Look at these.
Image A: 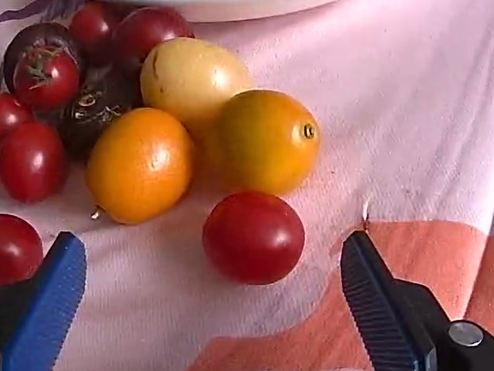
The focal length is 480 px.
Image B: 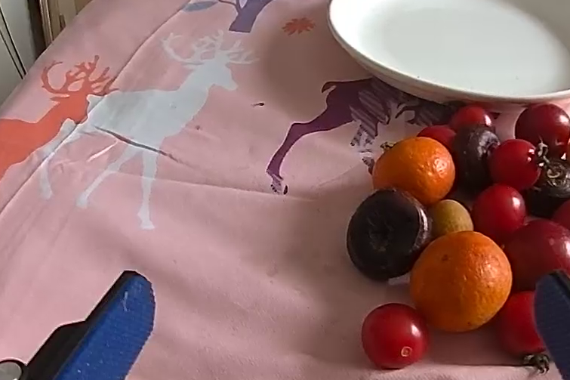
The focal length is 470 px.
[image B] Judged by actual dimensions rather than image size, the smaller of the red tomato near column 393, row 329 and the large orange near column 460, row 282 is the red tomato.
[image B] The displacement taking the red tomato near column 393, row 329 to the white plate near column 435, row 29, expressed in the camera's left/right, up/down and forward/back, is 65 mm right, 186 mm up and 233 mm forward.
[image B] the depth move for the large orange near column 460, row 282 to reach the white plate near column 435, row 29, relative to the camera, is farther
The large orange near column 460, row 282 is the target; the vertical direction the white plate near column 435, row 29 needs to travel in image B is down.
